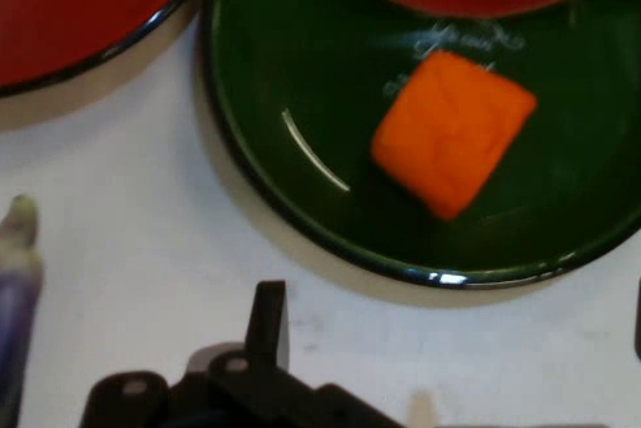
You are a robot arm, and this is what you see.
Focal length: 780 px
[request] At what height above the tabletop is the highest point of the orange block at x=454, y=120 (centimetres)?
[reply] 5.9 centimeters
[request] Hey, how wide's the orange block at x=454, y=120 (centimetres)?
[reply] 4.7 centimeters
